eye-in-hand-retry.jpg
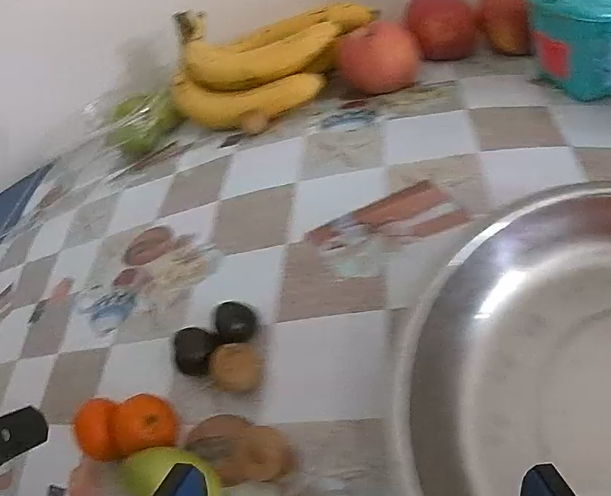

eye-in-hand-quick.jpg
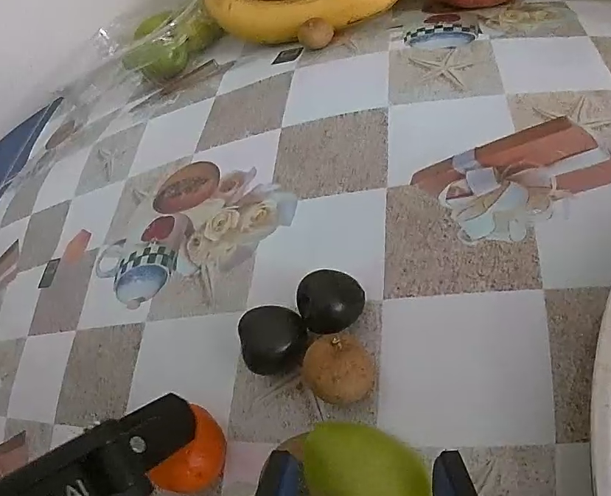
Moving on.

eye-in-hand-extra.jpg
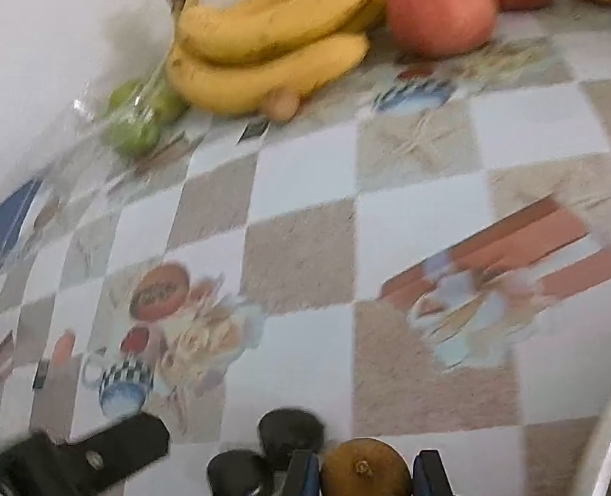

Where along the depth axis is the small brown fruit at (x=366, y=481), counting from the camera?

Around 10.4 cm.

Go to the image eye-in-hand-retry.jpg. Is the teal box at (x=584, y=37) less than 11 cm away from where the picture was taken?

no

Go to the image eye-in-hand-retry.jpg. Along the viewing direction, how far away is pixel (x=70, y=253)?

Depth: 41.3 cm.

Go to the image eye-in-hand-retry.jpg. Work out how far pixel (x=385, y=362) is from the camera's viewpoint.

Roughly 21.5 cm.

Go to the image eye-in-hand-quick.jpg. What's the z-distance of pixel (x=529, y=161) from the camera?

Roughly 19.5 cm from the viewpoint.

